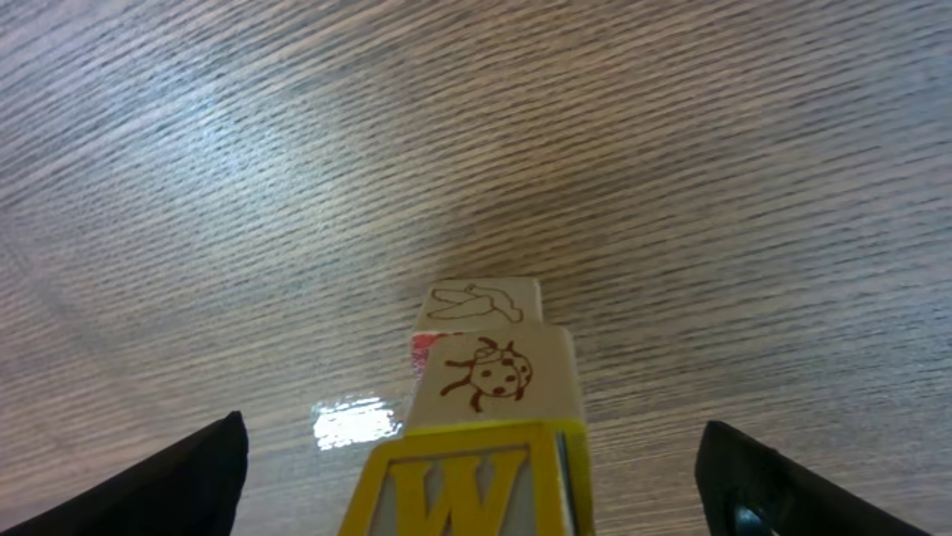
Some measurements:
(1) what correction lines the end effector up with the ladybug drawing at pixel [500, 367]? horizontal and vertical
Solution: 0.2 inches right / 0.7 inches up
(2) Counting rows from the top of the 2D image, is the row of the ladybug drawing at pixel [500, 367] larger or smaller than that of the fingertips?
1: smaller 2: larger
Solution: 1
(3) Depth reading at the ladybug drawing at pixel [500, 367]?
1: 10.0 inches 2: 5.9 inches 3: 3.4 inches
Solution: 3
